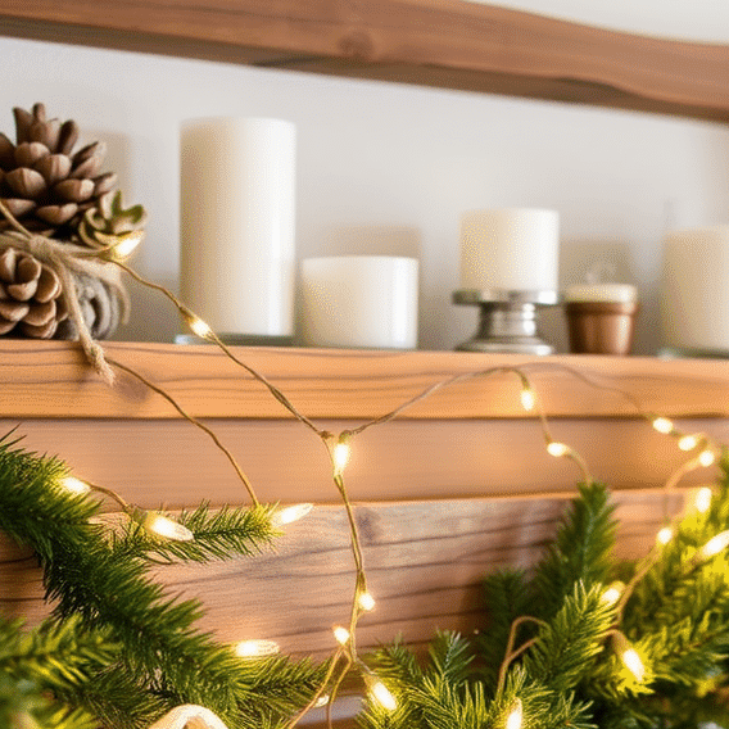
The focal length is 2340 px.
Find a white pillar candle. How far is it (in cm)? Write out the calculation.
Pixel: (239, 225)
Endpoints: (234, 117), (241, 335)
Span in the image = √((241 − 234)² + (335 − 117)²) = 218 px
Real span ≈ 13.3 cm
Depth = focal length × real span / span in the image = 2340 × 13.3 / 218 = 142.8 cm
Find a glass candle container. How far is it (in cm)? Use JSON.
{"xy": [728, 277], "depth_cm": 165.9}
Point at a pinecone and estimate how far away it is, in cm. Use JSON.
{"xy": [37, 177], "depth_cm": 131.5}
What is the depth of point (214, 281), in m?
1.44
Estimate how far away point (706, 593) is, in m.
1.43
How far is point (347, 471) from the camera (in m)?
1.46
